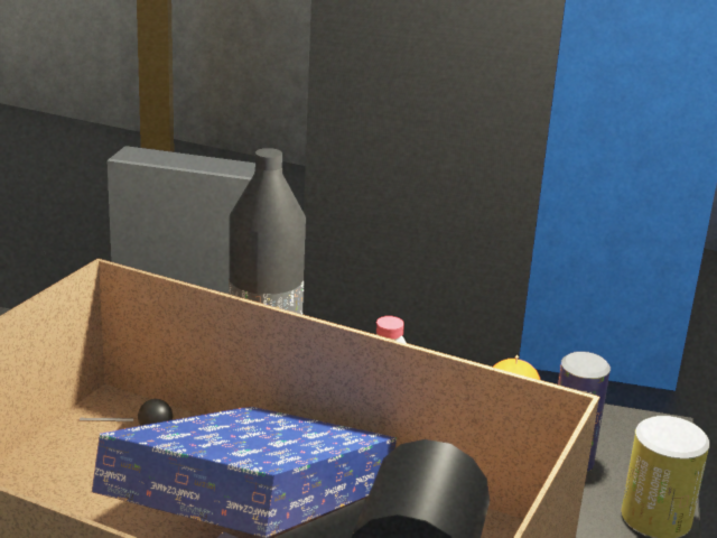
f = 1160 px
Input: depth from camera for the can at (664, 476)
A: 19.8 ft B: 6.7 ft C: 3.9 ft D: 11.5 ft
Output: C: 3.9 ft
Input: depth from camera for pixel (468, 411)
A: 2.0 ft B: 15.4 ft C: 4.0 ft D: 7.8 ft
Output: C: 4.0 ft
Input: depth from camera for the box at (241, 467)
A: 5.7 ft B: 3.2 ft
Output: B: 3.2 ft
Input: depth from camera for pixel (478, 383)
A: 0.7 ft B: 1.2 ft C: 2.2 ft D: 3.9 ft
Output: D: 3.9 ft
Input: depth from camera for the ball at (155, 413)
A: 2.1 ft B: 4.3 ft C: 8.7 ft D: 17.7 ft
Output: B: 4.3 ft
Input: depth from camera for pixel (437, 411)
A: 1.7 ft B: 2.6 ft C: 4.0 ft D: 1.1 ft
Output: C: 4.0 ft
